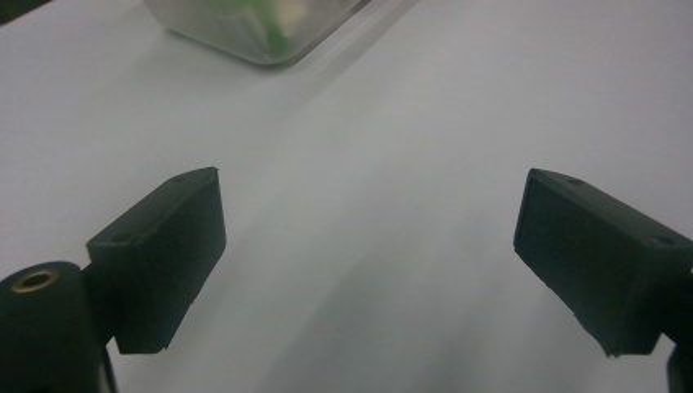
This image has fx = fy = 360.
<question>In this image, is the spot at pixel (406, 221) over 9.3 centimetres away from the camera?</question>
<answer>yes</answer>
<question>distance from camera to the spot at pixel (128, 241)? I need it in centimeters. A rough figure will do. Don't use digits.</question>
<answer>six centimetres</answer>
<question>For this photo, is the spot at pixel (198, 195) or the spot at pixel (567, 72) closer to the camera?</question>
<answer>the spot at pixel (198, 195)</answer>
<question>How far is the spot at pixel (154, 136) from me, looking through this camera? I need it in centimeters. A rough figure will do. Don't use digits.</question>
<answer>twenty centimetres</answer>
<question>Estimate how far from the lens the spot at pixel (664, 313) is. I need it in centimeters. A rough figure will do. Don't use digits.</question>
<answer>six centimetres</answer>
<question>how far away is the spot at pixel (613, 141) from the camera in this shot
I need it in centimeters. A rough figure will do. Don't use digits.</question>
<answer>sixteen centimetres</answer>
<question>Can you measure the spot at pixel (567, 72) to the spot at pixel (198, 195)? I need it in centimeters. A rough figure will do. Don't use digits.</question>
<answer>nineteen centimetres</answer>
